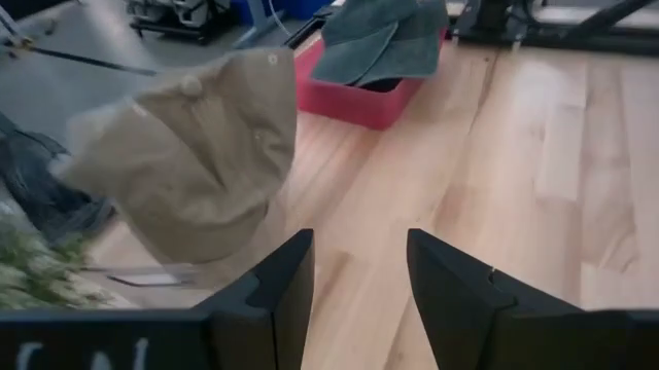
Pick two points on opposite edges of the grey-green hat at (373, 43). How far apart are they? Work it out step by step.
Real size ≈ 17.7 cm
Edges: (324, 43), (439, 43)
Size in pixels = 439 - 324 = 115 px
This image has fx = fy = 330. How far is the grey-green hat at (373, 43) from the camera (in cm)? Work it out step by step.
Distance = focal length · real size / size in pixels = 330 · 17.7 / 115 = 50.8 cm
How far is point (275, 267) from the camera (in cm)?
7.7
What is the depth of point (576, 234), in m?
0.349
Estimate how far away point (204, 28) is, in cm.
313.2
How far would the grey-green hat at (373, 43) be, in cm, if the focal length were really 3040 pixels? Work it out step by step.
Distance = focal length · real size / size in pixels = 3040 · 17.7 / 115 = 467.9 cm
